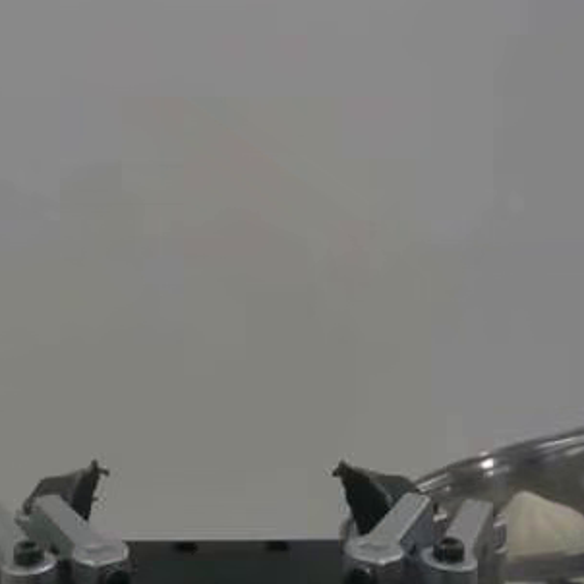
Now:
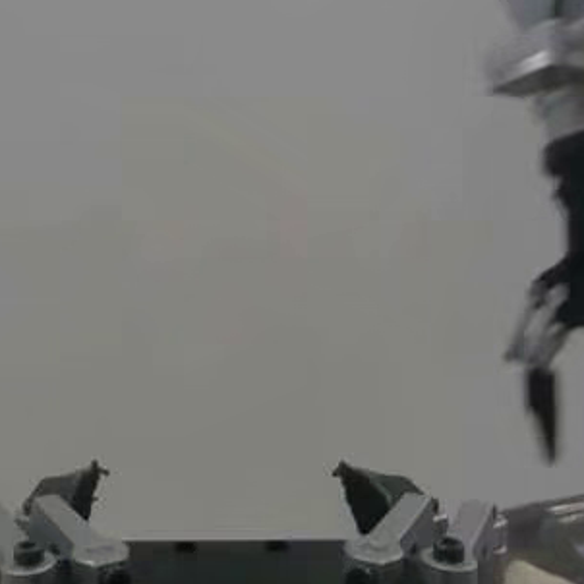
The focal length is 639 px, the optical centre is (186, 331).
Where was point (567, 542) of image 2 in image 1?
[574, 477]
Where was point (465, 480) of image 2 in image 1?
[466, 426]
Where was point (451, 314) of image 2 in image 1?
[455, 260]
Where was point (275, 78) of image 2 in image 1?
[273, 26]
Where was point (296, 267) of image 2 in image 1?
[299, 218]
